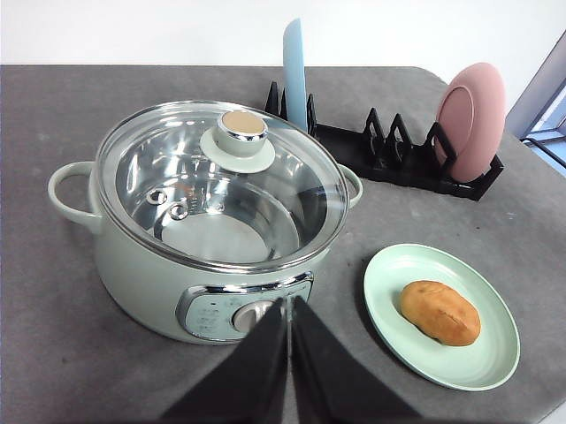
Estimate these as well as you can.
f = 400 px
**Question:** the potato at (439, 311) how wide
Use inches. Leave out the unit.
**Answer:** 2.5

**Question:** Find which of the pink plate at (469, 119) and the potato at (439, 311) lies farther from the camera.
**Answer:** pink plate

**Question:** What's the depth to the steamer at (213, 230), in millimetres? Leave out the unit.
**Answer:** 498

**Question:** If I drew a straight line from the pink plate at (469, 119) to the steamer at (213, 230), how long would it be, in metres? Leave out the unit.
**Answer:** 0.434

